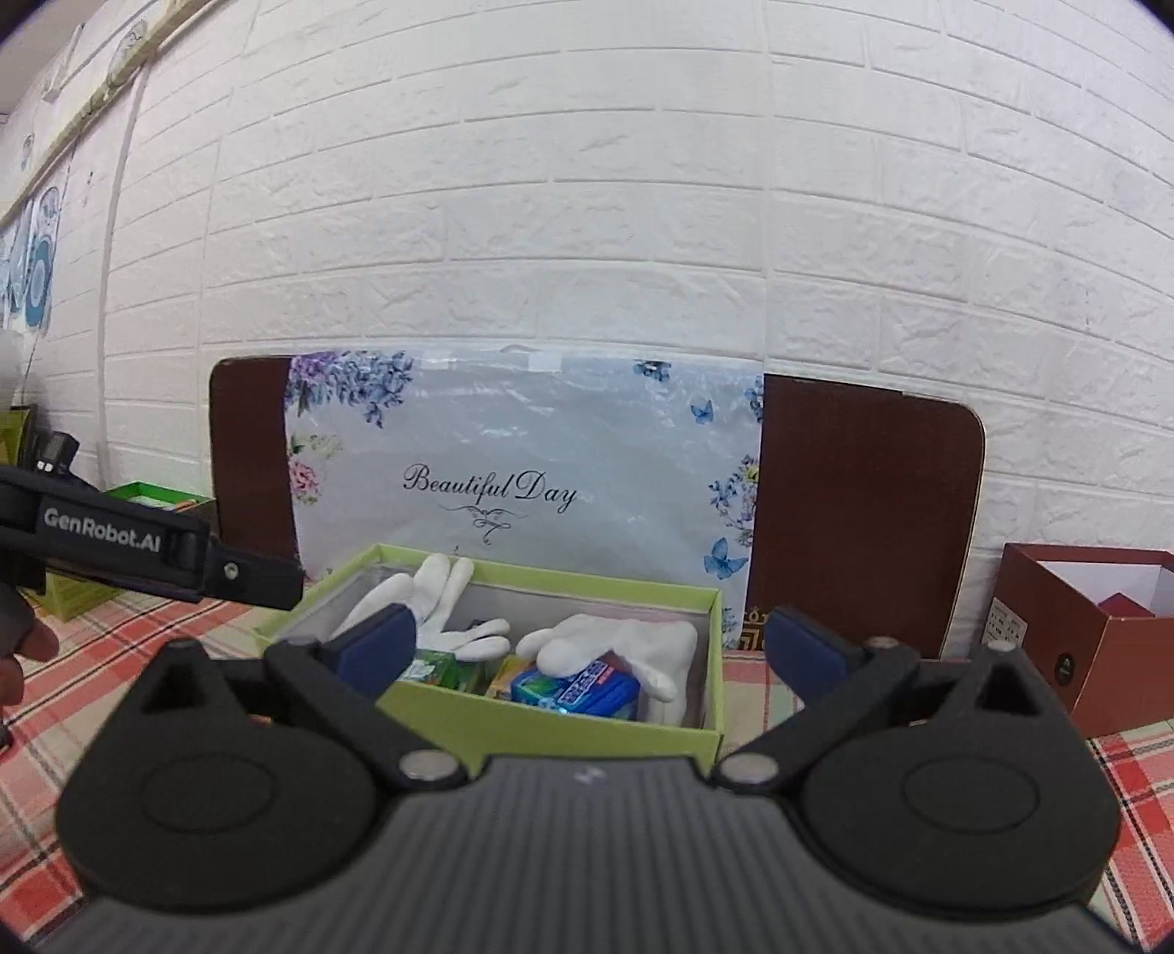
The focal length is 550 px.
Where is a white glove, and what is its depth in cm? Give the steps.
Pixel: (674, 641)
Opposite edges: (517, 647), (688, 675)
Size in pixels = √((688 - 517)² + (675 - 647)²) = 173 px
Real size ≈ 10.9 cm
Distance = focal length × real size / size in pixels = 550 × 10.9 / 173 = 34.7 cm
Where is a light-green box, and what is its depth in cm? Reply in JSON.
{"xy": [475, 726], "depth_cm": 25.3}
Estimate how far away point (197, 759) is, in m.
0.046
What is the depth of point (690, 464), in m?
0.447
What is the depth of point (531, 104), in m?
0.436
